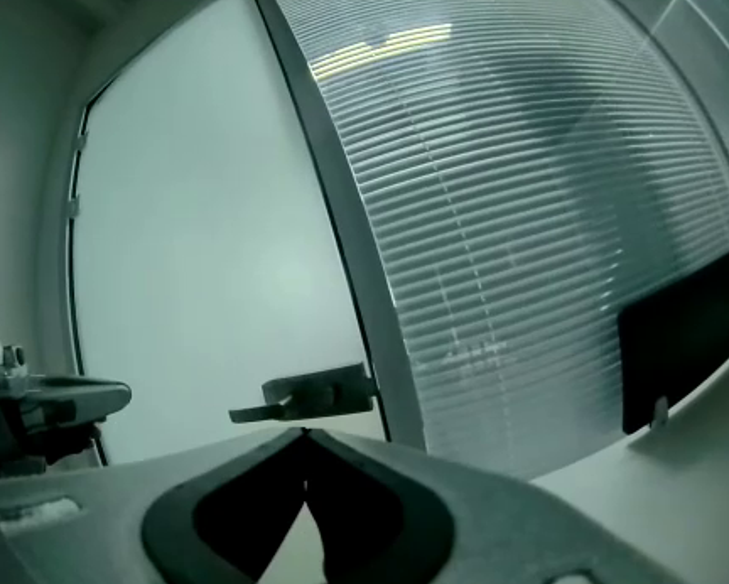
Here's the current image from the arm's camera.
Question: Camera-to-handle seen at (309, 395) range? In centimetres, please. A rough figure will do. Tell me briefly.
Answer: 34 cm from the camera.

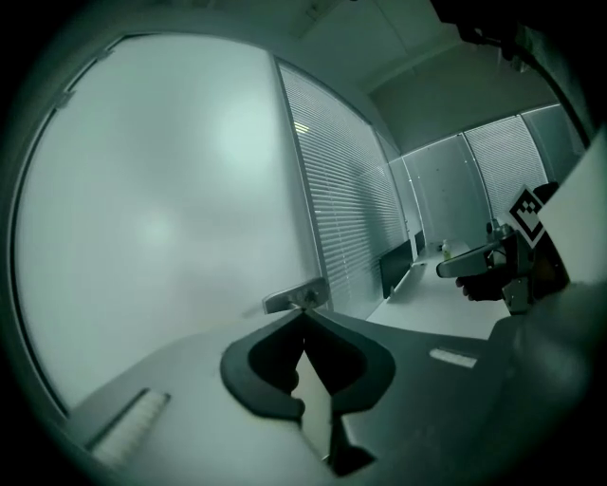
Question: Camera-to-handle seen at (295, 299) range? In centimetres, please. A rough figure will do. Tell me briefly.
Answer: 31 cm from the camera.

